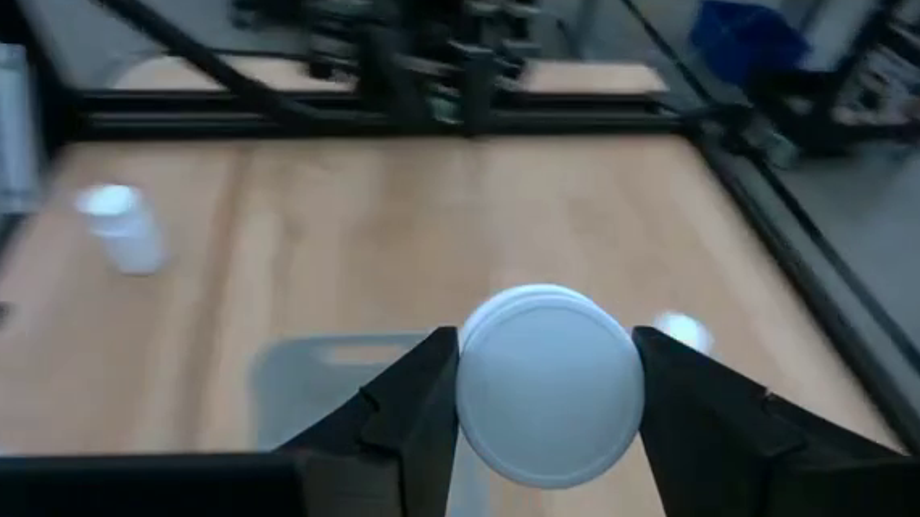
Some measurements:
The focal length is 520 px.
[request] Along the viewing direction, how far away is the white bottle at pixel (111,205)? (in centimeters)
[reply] 40.0 cm
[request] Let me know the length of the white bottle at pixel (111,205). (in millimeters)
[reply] 81 mm
